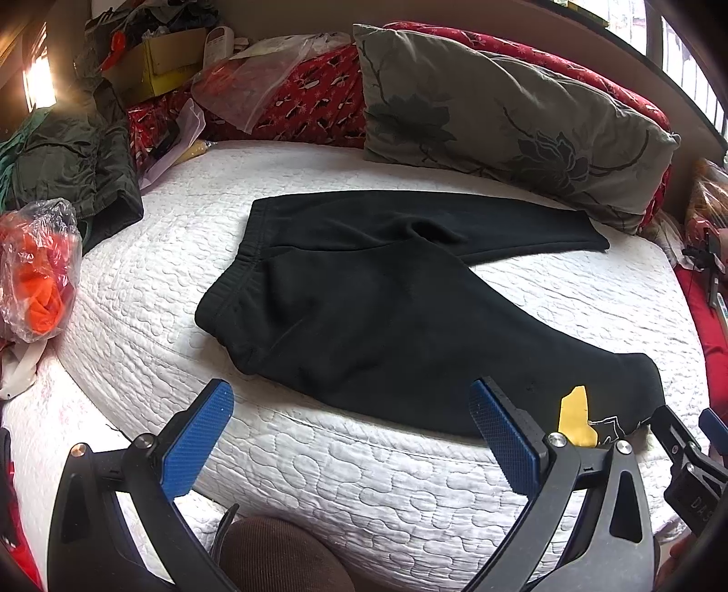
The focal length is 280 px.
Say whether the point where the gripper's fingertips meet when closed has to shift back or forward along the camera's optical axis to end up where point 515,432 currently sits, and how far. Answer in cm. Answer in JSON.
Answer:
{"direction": "back", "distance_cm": 6.2}

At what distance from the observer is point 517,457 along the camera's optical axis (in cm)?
6.4

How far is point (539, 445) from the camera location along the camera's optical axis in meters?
0.059

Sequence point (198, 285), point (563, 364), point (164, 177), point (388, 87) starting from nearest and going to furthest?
point (563, 364)
point (198, 285)
point (388, 87)
point (164, 177)

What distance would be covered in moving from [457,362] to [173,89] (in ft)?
3.311

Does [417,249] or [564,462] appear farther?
[417,249]

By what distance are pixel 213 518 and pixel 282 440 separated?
0.338 ft

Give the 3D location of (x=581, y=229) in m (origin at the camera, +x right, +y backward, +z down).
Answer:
(0.376, -0.332, -0.113)

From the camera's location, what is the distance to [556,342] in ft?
0.733

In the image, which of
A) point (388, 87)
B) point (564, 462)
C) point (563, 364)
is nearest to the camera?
point (564, 462)

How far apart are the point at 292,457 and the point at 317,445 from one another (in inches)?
0.88

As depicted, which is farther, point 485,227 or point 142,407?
point 485,227

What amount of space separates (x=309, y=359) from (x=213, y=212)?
29.9 centimetres

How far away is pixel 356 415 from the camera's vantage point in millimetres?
202

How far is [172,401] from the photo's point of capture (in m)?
0.214

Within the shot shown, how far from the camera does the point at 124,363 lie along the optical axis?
0.758 ft

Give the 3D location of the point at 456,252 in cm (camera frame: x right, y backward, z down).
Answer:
(11.2, -28.1, -4.9)

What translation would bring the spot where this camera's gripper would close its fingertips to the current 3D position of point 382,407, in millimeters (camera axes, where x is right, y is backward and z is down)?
(24, -70, 47)

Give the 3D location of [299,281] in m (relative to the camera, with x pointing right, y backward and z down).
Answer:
(-0.047, -0.254, -0.016)

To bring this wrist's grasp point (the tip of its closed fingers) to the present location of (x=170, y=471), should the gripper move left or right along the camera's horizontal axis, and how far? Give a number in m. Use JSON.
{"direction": "left", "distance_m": 0.050}

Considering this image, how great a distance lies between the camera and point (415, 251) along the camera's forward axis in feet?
0.877

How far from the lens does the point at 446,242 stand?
0.947 ft

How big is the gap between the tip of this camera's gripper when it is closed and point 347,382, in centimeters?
8.1

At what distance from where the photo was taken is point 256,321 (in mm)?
227

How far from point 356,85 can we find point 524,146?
1.178 ft

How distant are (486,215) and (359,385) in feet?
0.915
